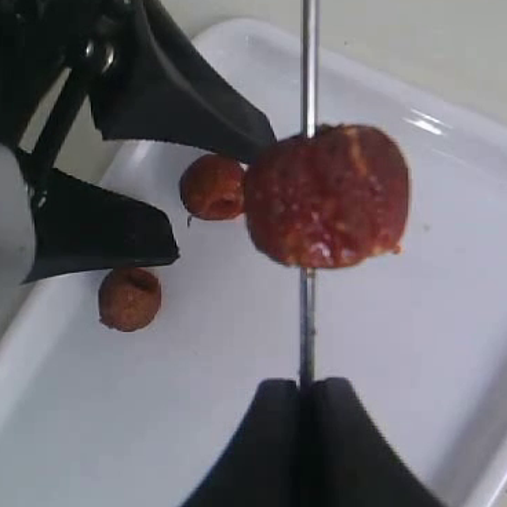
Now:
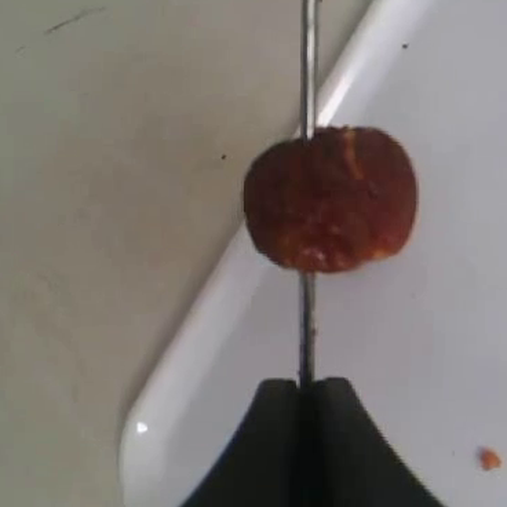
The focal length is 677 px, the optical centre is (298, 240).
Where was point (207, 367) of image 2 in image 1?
[5, 422]
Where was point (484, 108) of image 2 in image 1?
hidden
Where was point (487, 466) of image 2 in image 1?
out of view
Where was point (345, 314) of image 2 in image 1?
[141, 371]
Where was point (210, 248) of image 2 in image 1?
[9, 300]
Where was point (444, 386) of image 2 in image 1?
[226, 439]
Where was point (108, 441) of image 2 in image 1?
out of view
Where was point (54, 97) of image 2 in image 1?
out of view
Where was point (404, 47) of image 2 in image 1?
hidden
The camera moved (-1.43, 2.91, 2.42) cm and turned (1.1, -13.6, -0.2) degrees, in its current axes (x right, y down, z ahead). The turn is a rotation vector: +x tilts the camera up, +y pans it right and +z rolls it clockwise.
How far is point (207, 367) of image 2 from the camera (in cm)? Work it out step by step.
In image 1: (5, 422)
Lens distortion: small
With the camera's turn undone = (5, 422) rotated by (-1.1, 13.6, 0.2) degrees = (179, 422)
Parallax in y = 422 - 367 = 55 px
Pixels from centre = 422 - 240 = 182 px
Depth = (focal length * move down - pixels from centre * move ahead) / parallax = (677 * 2.91 - 182 * 2.42) / 55 = (1970.07 - 440.44) / 55 = 1529.63 / 55 = 27.8 cm
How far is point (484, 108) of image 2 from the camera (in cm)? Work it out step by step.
In image 1: hidden, so can't triangulate
Estimated depth: about 23.3 cm
